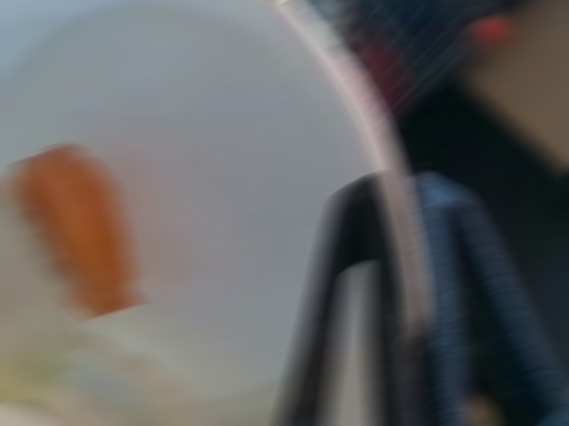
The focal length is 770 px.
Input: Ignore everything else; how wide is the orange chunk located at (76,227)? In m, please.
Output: 0.014 meters
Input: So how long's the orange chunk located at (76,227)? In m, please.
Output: 0.037 meters
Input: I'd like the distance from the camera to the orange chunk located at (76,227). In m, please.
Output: 0.154 meters
